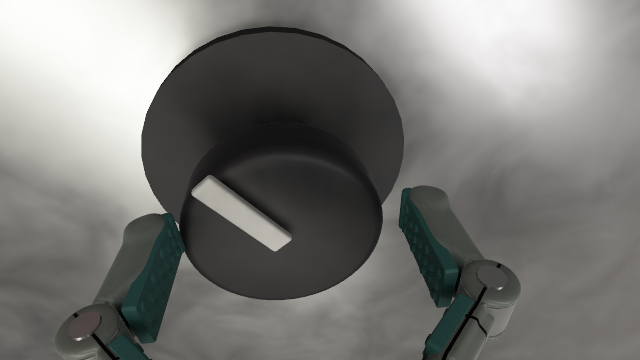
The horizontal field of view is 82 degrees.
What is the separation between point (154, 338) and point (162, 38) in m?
0.10

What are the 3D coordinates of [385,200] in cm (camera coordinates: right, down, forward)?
(3.3, 1.0, 18.9)

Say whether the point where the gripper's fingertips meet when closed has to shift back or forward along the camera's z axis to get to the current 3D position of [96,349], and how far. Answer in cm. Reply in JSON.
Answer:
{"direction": "back", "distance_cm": 4.2}

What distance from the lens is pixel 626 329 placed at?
0.31 m

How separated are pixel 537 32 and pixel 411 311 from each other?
0.590ft

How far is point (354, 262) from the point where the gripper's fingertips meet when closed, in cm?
3.2

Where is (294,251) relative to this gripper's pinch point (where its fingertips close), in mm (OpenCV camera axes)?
(1, 13, 7)

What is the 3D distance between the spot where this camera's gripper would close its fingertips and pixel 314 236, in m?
0.01

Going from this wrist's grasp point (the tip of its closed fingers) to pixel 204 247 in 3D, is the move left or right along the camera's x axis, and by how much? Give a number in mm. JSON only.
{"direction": "left", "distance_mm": 28}

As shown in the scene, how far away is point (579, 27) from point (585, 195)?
0.329 ft

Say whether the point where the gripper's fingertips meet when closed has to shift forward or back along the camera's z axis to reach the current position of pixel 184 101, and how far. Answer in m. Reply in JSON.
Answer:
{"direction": "forward", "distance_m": 0.018}

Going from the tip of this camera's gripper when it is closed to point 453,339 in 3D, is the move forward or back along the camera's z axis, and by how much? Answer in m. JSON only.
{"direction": "back", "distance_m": 0.044}

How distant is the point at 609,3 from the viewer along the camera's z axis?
0.15 m

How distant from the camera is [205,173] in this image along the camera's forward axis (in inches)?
4.27

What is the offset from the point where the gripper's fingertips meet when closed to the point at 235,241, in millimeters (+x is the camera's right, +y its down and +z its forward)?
(-18, 8, 1)

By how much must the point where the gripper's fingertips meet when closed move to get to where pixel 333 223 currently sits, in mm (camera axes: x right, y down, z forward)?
(14, 2, 2)

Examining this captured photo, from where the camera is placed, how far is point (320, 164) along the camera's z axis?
4.25 inches

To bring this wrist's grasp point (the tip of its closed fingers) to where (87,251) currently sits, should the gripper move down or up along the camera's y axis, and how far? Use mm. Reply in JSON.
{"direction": "down", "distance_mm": 23}

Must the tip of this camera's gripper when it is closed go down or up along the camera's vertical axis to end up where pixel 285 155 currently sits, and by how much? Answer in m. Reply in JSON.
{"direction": "up", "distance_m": 0.019}

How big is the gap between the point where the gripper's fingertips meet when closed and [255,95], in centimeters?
5.1
